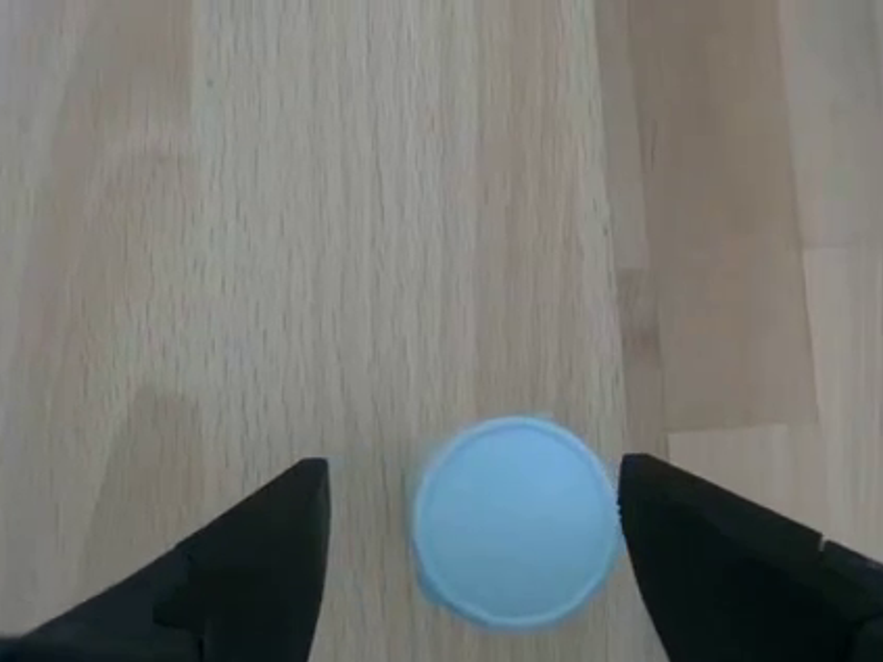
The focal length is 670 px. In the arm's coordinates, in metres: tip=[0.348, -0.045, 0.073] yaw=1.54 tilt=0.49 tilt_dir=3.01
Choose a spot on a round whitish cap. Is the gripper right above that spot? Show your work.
Round whitish cap: pixel (516, 521)
Going straight down, the gripper lands at: (487, 486)
Offset right in the image: about 0.000 m
Offset up in the image: about -0.003 m
Image right, in the arm's axes = (cos(yaw), sin(yaw)) = (cos(1.54), sin(1.54)) = (0.031, 1.000)
Image up, in the arm's axes = (-sin(yaw), cos(yaw)) = (-1.000, 0.031)
Move = offset right * image right + offset up * image up = 0.000 * (0.031, 1.000) + (-0.003) * (-1.000, 0.031) = (0.003, 0.000) m
Goal = tip + move = (0.348, -0.045) + (0.003, 0.000) = (0.351, -0.045) m
Length of the move = sqrt(0.003^2 + 0.000^2) = 0.003 m
Lined up (within 0.02 m)? 0.003 < 0.02, so yes
